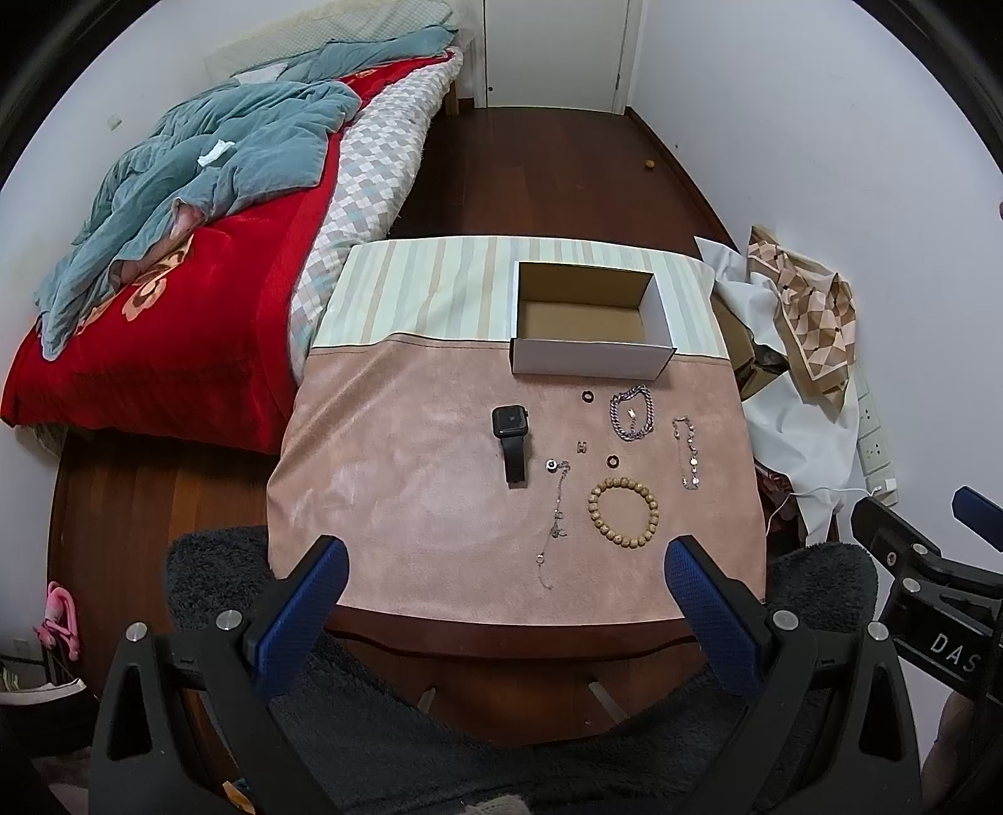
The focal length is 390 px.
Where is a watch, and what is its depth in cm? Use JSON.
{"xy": [509, 422], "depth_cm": 37.5}
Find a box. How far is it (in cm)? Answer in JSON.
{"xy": [580, 321], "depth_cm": 48.4}
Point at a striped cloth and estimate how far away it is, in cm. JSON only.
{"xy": [426, 287], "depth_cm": 51.1}
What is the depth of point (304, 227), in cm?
51.0
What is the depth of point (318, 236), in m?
0.519
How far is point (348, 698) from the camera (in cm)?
26.2
